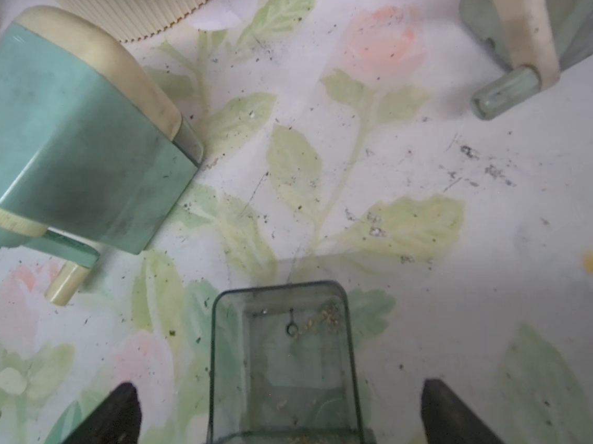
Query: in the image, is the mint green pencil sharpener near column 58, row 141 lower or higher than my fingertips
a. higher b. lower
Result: a
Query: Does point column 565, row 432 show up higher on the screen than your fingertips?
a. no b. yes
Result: a
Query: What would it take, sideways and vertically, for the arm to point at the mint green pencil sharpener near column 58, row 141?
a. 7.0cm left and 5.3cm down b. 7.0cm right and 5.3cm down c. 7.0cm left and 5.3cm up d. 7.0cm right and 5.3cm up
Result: c
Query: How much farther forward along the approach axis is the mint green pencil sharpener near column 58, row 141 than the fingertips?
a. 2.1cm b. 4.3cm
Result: b
